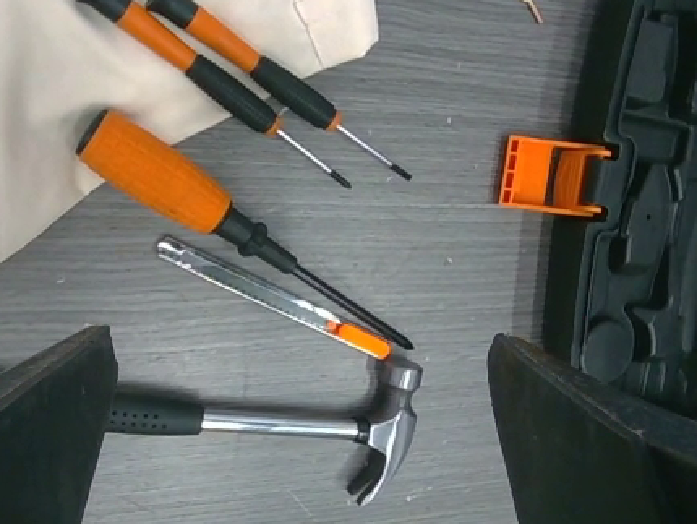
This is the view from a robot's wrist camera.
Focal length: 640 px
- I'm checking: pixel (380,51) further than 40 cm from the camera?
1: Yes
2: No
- 2
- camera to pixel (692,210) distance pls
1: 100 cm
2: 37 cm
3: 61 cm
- 2
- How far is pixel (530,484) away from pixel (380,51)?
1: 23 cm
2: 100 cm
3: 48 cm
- 1
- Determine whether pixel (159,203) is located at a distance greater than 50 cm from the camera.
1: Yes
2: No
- 2
